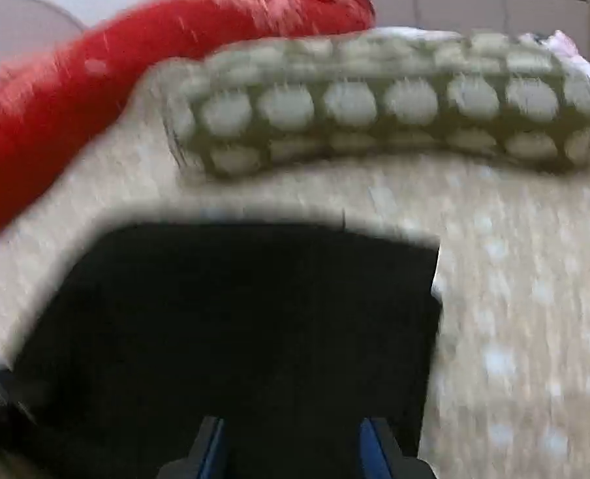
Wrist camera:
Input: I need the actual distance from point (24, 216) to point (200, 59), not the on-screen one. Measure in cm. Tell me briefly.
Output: Looks like 36.6 cm.
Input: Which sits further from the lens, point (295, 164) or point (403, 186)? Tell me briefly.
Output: Point (295, 164) is further.
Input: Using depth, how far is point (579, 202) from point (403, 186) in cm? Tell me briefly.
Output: It's about 15.0 cm.
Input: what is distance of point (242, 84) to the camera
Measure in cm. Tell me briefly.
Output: Its depth is about 32.3 cm.
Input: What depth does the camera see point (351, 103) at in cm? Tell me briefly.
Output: About 31.4 cm.
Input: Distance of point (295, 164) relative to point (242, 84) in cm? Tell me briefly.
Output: I get 9.2 cm.
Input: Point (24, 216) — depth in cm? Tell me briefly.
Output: 46.0 cm or so.
